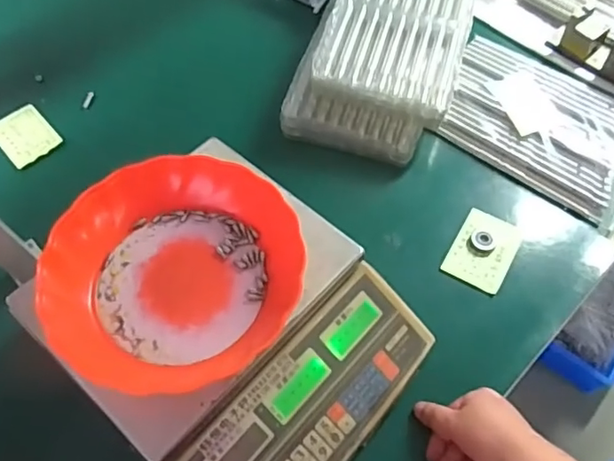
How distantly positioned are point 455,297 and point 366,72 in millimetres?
285

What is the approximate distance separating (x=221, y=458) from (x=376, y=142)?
0.396 m

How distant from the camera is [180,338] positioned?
18.53 inches

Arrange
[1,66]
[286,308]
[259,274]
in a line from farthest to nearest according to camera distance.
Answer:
[1,66]
[259,274]
[286,308]

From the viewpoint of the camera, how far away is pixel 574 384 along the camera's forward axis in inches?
48.52

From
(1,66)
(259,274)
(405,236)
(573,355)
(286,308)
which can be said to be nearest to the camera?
(286,308)

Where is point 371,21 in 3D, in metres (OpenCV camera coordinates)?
(0.081, -0.263, 0.710)

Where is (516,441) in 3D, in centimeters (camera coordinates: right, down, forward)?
(16.9, 16.9, 45.3)

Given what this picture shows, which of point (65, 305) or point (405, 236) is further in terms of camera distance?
point (405, 236)

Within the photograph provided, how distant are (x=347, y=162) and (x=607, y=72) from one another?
37.8cm

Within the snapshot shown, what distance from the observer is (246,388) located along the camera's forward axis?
472mm

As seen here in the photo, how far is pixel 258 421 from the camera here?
1.560 feet

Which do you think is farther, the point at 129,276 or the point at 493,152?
the point at 493,152

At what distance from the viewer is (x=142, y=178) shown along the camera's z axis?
499 millimetres

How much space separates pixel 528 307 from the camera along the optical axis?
0.607 m

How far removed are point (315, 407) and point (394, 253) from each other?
21.4 cm

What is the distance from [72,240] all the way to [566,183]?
1.789ft

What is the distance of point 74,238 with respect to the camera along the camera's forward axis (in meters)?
0.468

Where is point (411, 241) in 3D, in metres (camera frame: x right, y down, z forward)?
(0.119, 0.013, 0.645)

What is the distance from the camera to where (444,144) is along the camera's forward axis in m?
0.712

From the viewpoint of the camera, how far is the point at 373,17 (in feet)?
2.343

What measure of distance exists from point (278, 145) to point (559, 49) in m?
0.428

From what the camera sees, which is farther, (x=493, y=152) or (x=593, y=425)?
(x=593, y=425)
